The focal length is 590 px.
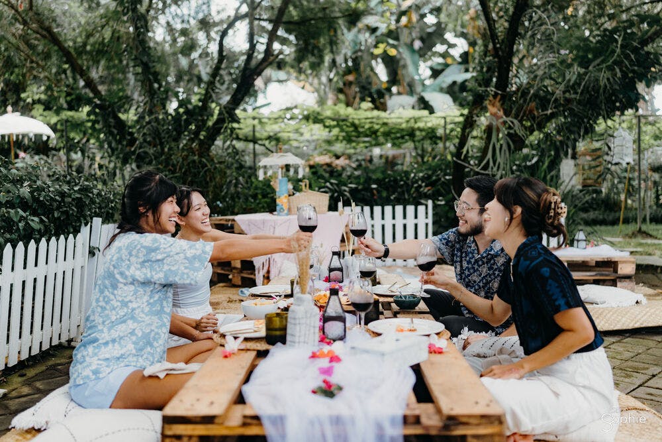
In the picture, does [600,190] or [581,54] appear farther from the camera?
[600,190]

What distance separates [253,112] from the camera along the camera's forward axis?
1238cm

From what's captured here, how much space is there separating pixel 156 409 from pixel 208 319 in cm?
67

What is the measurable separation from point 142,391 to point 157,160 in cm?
614

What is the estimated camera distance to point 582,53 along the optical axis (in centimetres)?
732

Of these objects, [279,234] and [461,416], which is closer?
[461,416]

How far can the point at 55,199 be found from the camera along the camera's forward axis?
445 centimetres

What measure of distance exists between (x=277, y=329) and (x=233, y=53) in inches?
330

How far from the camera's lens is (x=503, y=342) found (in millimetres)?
2574

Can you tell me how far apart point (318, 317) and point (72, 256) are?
304 centimetres

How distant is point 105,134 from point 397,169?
4930 millimetres

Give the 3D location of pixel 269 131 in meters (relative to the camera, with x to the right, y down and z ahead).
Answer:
(-1.23, -1.77, 11.75)

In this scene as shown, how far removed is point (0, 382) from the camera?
3.63 metres

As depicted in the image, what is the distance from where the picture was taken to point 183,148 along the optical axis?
7.93 metres

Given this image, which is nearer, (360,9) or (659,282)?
(659,282)

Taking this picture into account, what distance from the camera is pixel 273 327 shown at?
2.02 meters

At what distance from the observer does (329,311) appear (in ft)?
6.60

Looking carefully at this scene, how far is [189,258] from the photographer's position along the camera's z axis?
2209 millimetres

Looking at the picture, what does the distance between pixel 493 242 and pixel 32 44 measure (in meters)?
7.45

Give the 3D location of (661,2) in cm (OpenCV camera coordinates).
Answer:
(398, -263, 712)

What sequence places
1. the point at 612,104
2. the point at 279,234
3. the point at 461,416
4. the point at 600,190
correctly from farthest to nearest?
the point at 600,190
the point at 612,104
the point at 279,234
the point at 461,416

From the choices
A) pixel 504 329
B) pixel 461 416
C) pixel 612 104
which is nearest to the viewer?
pixel 461 416

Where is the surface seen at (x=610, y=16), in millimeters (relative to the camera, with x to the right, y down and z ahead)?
(3417, -2491, 7238)
